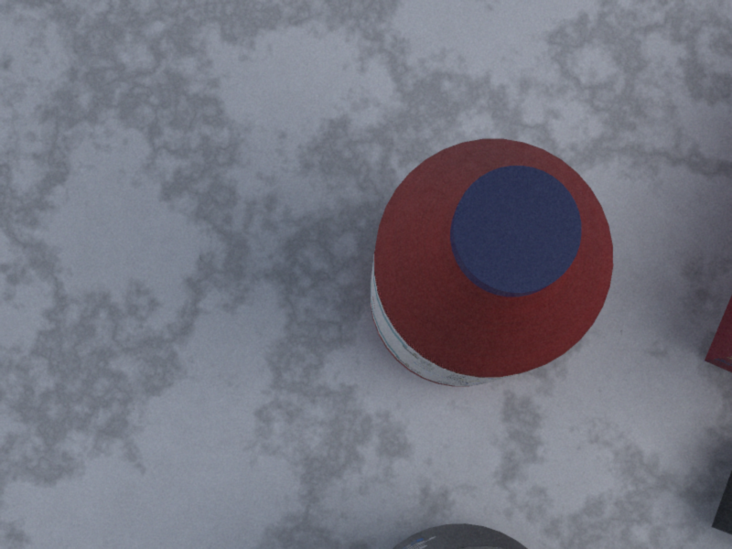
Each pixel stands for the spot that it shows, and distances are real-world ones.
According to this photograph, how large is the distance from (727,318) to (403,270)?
0.620 feet

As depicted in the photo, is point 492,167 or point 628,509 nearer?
point 492,167

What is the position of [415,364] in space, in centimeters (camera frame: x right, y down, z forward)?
(1.6, 2.9, 50.7)

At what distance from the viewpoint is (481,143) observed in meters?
0.433

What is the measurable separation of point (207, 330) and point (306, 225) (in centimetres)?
5.3

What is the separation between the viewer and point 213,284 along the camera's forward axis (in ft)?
1.891

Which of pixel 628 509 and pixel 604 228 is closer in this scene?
pixel 604 228

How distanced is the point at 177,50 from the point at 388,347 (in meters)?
0.136

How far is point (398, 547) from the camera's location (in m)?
0.549

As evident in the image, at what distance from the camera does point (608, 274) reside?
0.431 metres

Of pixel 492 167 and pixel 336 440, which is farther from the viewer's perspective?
pixel 336 440

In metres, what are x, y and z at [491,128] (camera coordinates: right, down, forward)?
(0.046, -0.053, 0.582)

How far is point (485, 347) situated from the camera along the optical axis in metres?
0.417

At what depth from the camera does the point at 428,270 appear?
0.407 metres

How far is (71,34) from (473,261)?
0.266 m

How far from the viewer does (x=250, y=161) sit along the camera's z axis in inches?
22.86

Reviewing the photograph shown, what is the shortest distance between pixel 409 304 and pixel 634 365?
0.177 metres

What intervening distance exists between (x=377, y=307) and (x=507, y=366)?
0.250ft

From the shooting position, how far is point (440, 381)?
53.8cm

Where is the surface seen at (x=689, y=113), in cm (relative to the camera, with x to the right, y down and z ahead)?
(11.9, -5.9, 58.3)

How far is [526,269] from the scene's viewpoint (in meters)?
0.370
